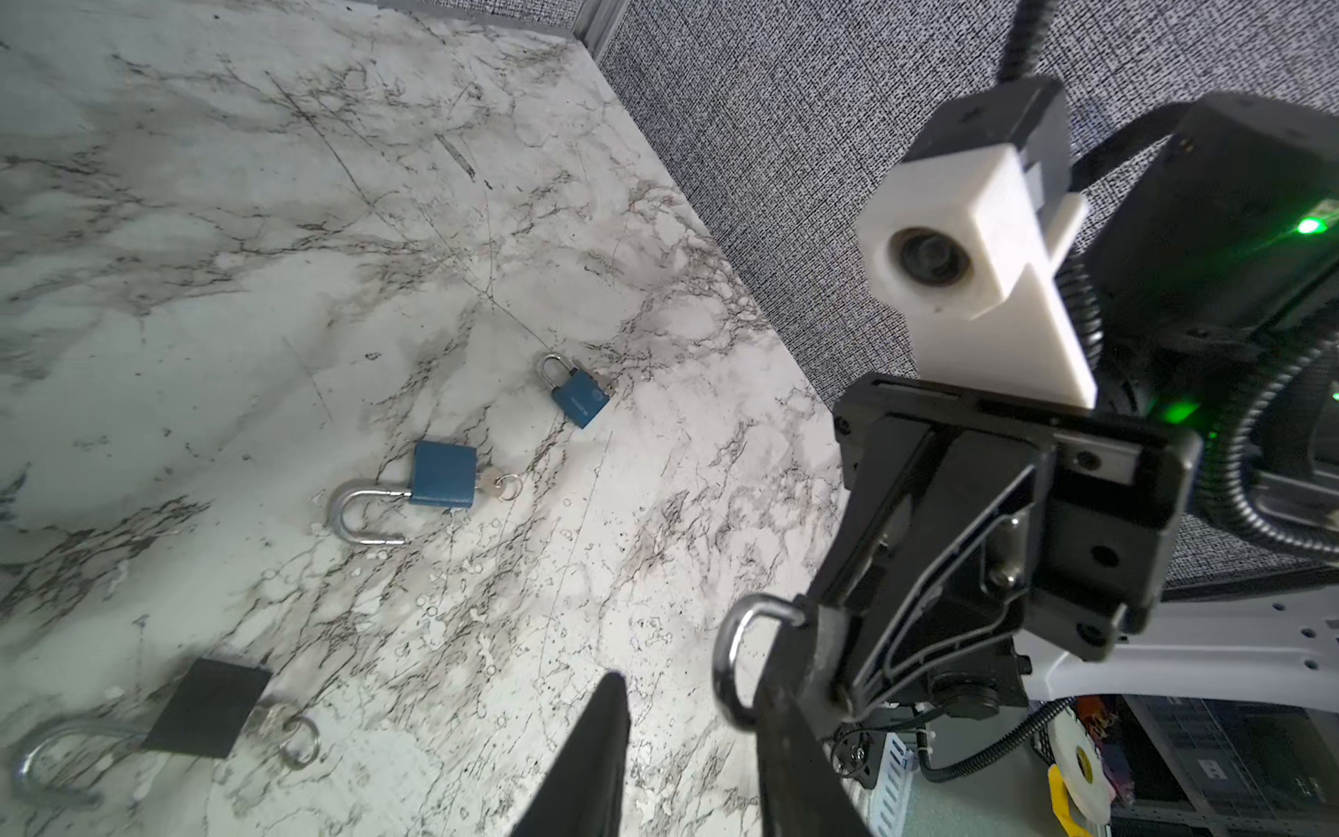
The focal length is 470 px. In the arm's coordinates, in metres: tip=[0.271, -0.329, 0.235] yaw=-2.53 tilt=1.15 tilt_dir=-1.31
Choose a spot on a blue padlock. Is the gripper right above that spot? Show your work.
Blue padlock: pixel (579, 396)
Where the gripper would land: (685, 700)
Gap right in the picture: about 0.055 m, ignoring height (the point only appears left of the landing spot because of the viewpoint)
Gap up in the picture: about 0.213 m
Picture right, in the arm's axes = (cos(yaw), sin(yaw)) = (cos(-2.53), sin(-2.53)) = (-0.819, -0.574)
Picture up, in the arm's axes = (-sin(yaw), cos(yaw)) = (0.574, -0.819)
Move = gap right * picture right + gap up * picture up = 0.055 * (-0.819, -0.574) + 0.213 * (0.574, -0.819) = (0.077, -0.206) m
Target = tip + move = (0.271, -0.329) + (0.077, -0.206) = (0.348, -0.535) m
Length of the move = sqrt(0.077^2 + (-0.206)^2) = 0.220 m
Lined up (within 0.02 m)? 0.220 >= 0.02, so no
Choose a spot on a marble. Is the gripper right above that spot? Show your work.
Marble: pixel (328, 207)
Where the gripper would land: (685, 700)
Gap right in the picture: about -0.137 m
Gap up in the picture: about 0.285 m
Picture right, in the arm's axes = (cos(yaw), sin(yaw)) = (cos(-2.53), sin(-2.53)) = (-0.819, -0.574)
Picture up, in the arm's axes = (-sin(yaw), cos(yaw)) = (0.574, -0.819)
Move = gap right * picture right + gap up * picture up = -0.137 * (-0.819, -0.574) + 0.285 * (0.574, -0.819) = (0.276, -0.155) m
Target = tip + move = (0.271, -0.329) + (0.276, -0.155) = (0.547, -0.484) m
Length of the move = sqrt(0.276^2 + (-0.155)^2) = 0.317 m
Lined up (within 0.02 m)? 0.317 >= 0.02, so no
